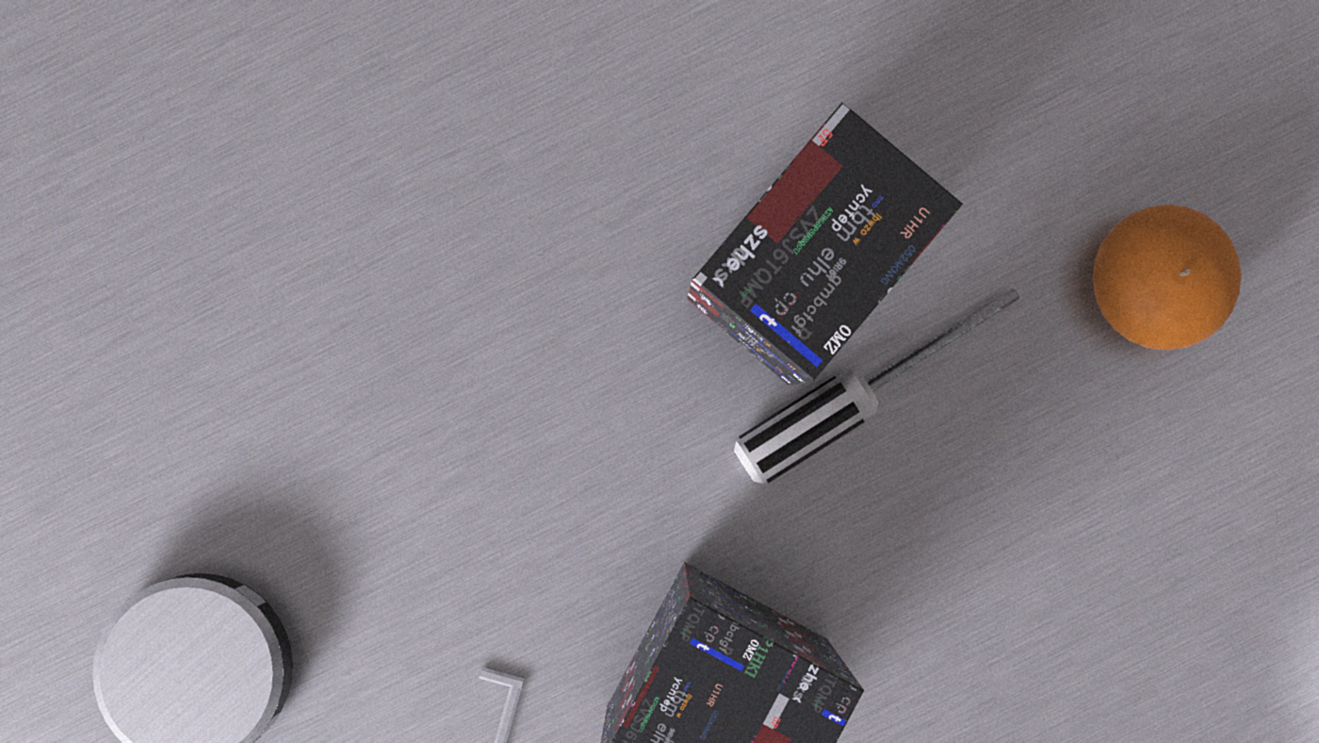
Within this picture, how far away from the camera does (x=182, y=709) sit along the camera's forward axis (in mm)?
998

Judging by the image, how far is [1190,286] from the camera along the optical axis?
0.98 metres

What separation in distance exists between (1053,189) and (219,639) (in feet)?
1.41

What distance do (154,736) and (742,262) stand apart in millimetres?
353

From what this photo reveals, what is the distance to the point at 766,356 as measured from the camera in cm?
96.2

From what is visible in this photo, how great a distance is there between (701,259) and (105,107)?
0.28 metres

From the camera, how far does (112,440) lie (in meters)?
1.03

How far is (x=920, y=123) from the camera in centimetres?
103.7

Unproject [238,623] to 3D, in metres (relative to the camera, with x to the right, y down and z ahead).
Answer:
(-0.187, 0.112, 0.999)

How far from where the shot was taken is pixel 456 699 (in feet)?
3.39

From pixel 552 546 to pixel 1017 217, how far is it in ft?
0.86

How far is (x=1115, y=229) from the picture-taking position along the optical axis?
100.1 centimetres

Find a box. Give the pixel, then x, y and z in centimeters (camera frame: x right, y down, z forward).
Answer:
[822,248], at (6.3, -4.7, 86.8)

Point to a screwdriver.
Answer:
[836, 407]

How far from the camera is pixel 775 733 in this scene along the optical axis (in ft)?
2.77

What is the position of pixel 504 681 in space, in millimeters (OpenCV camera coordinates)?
(-71, 142, 1029)
